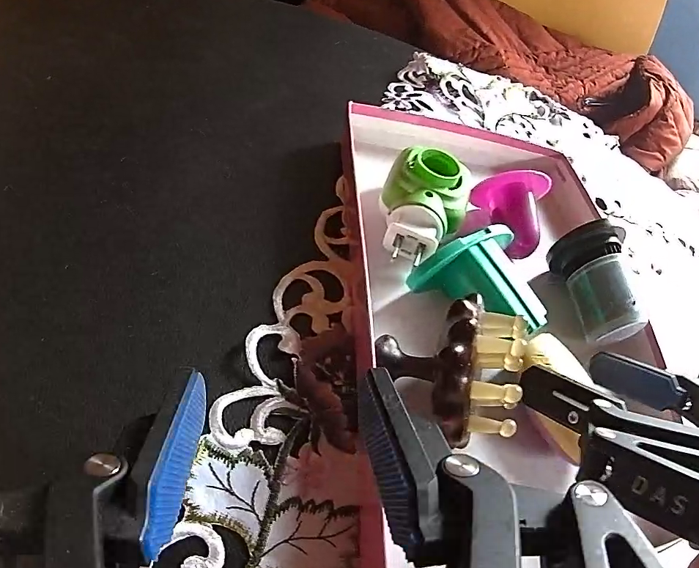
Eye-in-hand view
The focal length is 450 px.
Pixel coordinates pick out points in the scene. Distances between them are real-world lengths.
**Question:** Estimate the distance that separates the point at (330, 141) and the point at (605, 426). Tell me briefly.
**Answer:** Somewhere around 25 centimetres.

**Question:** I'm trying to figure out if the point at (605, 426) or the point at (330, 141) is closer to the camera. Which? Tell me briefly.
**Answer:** the point at (605, 426)

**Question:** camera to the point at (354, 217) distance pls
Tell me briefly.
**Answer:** 24 centimetres.

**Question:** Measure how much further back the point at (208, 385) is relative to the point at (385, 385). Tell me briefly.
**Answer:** About 7 centimetres.

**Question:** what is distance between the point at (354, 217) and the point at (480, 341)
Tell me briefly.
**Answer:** 10 centimetres

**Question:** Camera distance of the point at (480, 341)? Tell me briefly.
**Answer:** About 16 centimetres from the camera.

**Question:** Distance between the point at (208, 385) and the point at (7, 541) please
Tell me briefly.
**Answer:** Roughly 13 centimetres in a straight line.

